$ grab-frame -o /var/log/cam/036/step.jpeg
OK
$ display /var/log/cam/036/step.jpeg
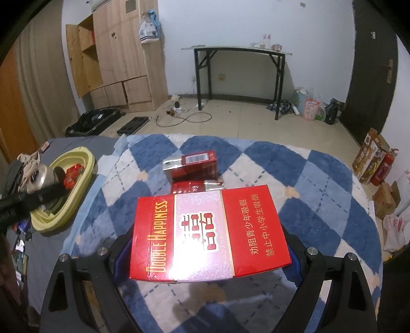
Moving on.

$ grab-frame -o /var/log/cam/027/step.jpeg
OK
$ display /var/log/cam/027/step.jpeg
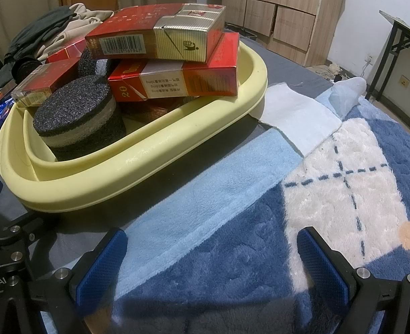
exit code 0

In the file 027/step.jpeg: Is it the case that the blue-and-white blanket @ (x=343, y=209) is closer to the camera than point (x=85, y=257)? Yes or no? No.
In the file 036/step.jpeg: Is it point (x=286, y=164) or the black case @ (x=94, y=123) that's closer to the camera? It's point (x=286, y=164).
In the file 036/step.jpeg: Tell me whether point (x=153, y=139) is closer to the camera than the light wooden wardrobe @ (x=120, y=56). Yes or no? Yes.
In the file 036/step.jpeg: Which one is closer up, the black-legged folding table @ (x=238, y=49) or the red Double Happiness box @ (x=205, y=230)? The nearer one is the red Double Happiness box.
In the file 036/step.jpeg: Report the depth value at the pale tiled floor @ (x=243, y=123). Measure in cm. Roughly 137.2 cm.
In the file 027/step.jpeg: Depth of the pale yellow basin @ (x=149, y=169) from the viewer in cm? About 10.5 cm.
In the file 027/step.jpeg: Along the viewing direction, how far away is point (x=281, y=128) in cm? I'd estimate 14.5 cm.
